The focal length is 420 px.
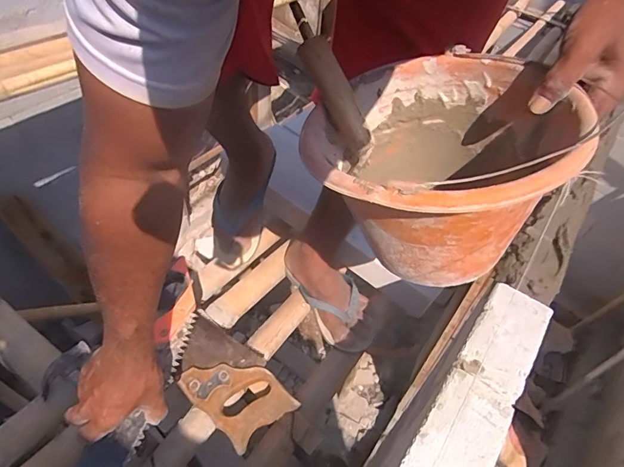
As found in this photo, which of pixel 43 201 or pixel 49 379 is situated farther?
pixel 43 201

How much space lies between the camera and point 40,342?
0.771 metres

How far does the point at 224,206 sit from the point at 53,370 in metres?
0.394

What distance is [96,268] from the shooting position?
37.5 centimetres

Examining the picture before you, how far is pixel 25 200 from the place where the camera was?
207.6cm

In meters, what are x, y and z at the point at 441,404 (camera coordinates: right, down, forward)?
(0.136, 0.179, 0.438)

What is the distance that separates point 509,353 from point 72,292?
7.860 feet

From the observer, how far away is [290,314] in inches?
32.33

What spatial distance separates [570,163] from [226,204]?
24.37 inches

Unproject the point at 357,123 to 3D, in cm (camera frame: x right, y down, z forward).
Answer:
(4.8, -11.6, 44.0)

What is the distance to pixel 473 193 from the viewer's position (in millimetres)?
313

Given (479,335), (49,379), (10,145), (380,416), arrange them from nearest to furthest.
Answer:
(479,335) < (49,379) < (10,145) < (380,416)

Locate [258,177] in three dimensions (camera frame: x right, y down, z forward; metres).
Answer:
(-0.107, -0.111, 0.828)

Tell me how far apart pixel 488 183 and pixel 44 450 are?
0.706 metres

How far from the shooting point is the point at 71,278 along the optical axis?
2305 millimetres

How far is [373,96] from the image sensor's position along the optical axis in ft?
1.608

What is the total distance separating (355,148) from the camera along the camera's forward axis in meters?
0.451

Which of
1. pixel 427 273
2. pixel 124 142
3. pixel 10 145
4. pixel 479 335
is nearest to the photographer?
pixel 124 142

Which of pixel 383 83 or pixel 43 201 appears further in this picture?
pixel 43 201

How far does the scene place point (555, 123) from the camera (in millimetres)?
384

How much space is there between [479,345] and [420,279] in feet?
0.371

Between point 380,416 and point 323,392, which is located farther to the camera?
point 380,416

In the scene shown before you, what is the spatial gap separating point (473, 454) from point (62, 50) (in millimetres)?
1662
